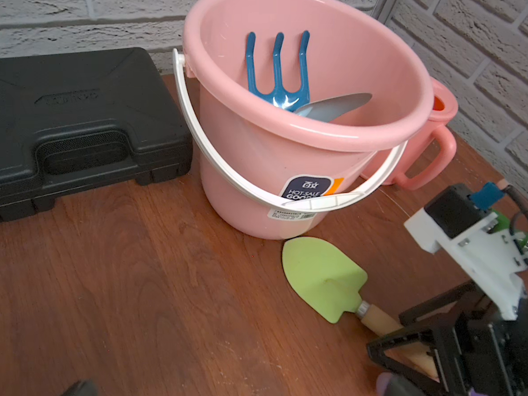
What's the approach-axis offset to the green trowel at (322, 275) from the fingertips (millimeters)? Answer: 219 mm
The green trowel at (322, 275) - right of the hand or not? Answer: Yes
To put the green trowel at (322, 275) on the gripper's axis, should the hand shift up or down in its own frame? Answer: Down
